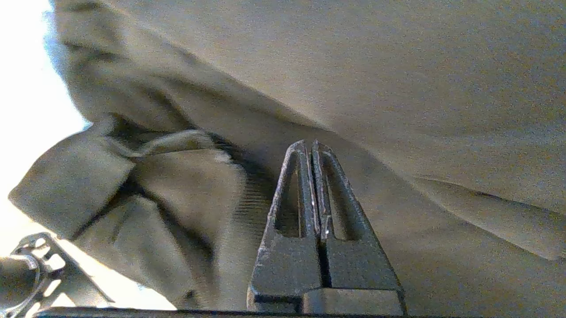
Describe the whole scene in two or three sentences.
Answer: A dark gripper with two slotted, tapering fingers points into the view from the bottom edge. Beyond it is a rumpled, brownish-grey piece of fabric with folds and creases. A bright white area shows at the left, with part of a dark mechanical-looking object in the lower left corner.
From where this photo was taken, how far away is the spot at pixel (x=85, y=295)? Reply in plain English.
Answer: The camera is 0.504 m from the spot at pixel (x=85, y=295).
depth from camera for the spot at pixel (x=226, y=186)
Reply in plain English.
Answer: It's about 0.231 m away.
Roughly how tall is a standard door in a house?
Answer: About two metres
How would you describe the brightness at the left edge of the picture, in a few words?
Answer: Very bright, washed out
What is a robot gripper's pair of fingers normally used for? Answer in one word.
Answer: Grasping
